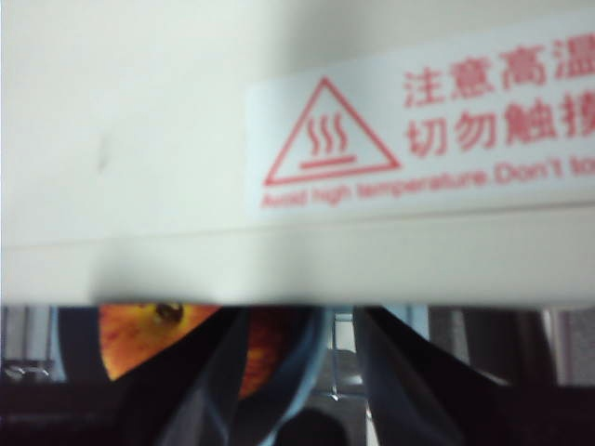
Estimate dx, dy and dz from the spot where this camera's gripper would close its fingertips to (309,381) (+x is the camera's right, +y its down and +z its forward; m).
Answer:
(0.002, 0.030, 0.013)

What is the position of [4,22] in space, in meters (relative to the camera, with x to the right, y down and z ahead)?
(-0.069, -0.046, 0.096)

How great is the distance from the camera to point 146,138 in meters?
0.08

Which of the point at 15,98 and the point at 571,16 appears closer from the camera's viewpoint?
the point at 571,16

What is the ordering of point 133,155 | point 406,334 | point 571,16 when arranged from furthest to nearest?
point 406,334 > point 133,155 > point 571,16

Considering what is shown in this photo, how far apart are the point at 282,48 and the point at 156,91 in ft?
0.09

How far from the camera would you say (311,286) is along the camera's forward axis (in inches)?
2.61

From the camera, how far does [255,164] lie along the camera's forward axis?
70mm

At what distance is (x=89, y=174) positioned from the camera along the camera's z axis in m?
0.08

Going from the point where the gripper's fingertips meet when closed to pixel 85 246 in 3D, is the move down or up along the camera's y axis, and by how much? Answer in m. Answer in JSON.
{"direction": "up", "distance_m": 0.021}

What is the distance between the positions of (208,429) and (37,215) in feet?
0.19

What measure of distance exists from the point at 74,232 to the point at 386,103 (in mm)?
66

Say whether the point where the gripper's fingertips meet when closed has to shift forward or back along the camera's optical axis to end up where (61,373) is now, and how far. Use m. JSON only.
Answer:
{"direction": "forward", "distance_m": 0.041}

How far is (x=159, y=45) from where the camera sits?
0.260 feet

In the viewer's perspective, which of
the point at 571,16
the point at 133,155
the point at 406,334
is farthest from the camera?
the point at 406,334

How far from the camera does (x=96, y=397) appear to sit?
5.5 cm

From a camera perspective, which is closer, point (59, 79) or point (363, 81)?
point (363, 81)

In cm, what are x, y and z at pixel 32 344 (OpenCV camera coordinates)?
(-18.3, 8.2, 28.2)

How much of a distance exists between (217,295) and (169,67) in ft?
0.14

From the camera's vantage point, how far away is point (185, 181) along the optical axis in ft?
0.25

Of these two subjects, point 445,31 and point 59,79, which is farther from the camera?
point 59,79

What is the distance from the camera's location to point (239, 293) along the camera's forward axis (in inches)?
2.79

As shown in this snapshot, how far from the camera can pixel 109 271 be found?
0.08 meters

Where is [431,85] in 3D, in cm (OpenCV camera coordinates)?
(1.9, -2.0, 6.2)

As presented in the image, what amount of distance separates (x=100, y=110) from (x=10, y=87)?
0.03m

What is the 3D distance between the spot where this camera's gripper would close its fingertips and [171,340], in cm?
4.9
